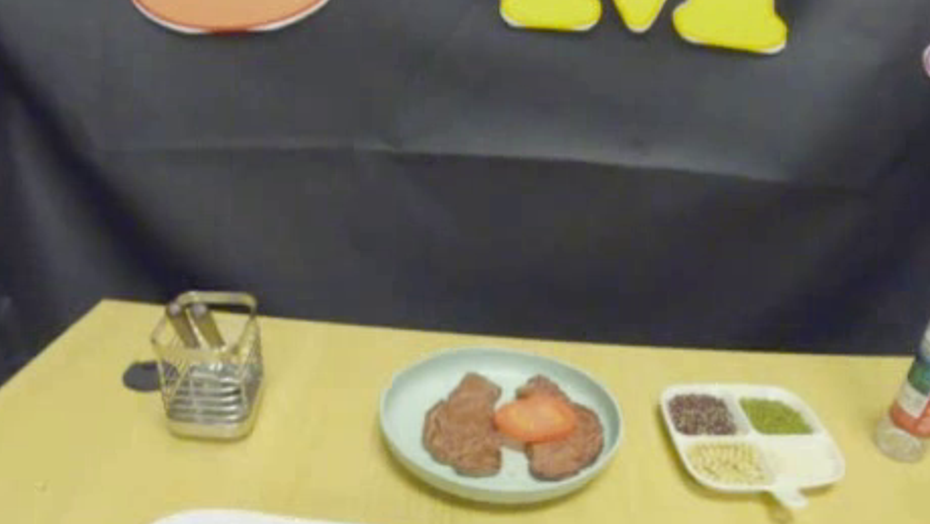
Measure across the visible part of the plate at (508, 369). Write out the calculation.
Actual size ≈ 19.9 cm
Edge pixels: (381, 411), (620, 441)
Apparent size = √((620 − 381)² + (441 − 411)²) = 241 px
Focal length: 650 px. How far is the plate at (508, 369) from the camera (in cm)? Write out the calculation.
Distance = focal length × actual size ÷ apparent size = 650 × 19.9 ÷ 241 = 53.7 cm
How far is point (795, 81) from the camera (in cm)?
63.5
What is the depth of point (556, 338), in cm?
80.7
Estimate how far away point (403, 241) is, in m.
0.779
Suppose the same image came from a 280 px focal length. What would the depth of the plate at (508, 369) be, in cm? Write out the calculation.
Distance = focal length × actual size ÷ apparent size = 280 × 19.9 ÷ 241 = 23.1 cm
